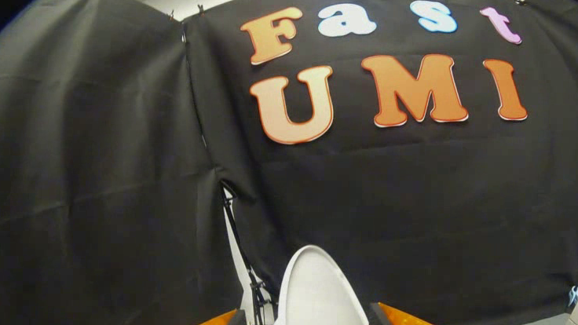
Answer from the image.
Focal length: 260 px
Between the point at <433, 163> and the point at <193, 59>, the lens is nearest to the point at <433, 163>.
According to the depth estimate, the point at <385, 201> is 92.0 cm from the camera.
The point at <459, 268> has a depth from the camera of 83.0 cm.
